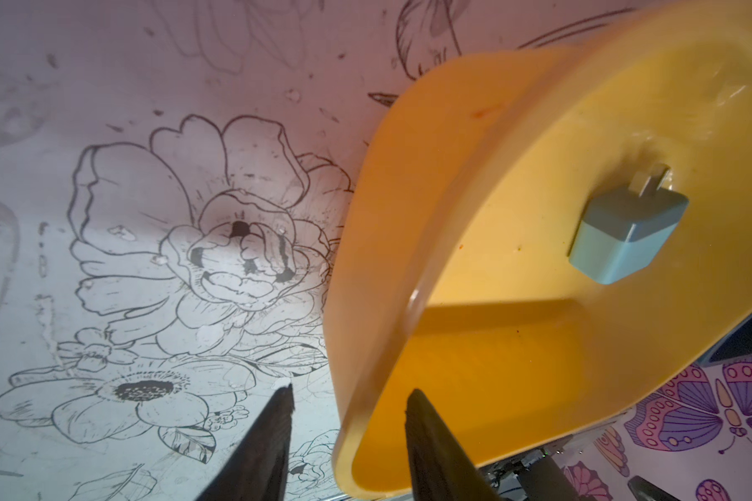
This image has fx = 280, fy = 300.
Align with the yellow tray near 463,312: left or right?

Right

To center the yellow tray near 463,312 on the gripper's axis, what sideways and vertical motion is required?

68 millimeters to the right, then 24 millimeters down

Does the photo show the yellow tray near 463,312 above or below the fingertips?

Above

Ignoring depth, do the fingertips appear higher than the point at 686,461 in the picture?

Yes

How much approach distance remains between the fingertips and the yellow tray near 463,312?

About 75 millimeters

